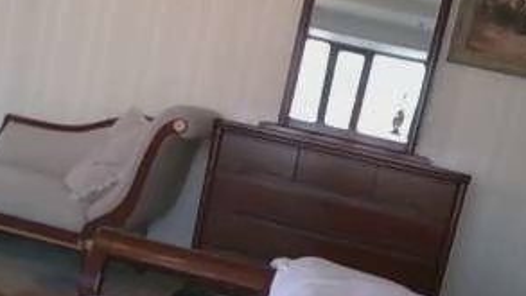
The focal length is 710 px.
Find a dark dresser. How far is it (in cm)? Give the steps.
Pixel: (289, 192)
Opposite edges: (205, 179), (455, 231)
Span in the image = √((455 − 205)² + (231 − 179)²) = 255 px
True span ≈ 113.4 cm
Depth = focal length × true span / span in the image = 710 × 113.4 / 255 = 315.7 cm
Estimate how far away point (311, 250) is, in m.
3.206
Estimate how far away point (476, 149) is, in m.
3.515
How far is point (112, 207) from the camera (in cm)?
299.8
